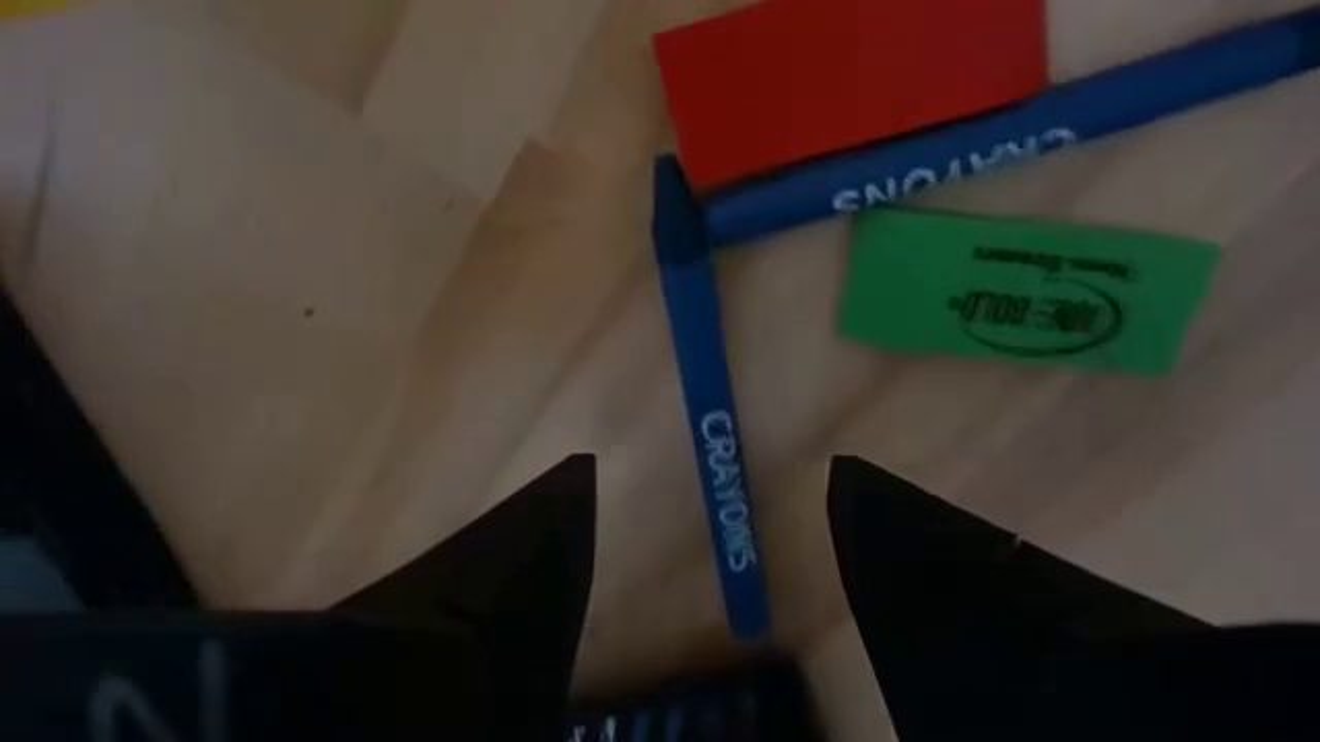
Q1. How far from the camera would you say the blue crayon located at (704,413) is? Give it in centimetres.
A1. 10.7cm

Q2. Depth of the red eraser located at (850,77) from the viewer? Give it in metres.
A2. 0.084m

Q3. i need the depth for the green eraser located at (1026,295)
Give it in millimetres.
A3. 95mm

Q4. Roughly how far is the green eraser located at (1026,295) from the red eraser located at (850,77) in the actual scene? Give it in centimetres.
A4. 4.0cm

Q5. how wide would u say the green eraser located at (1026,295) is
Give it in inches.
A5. 0.8in

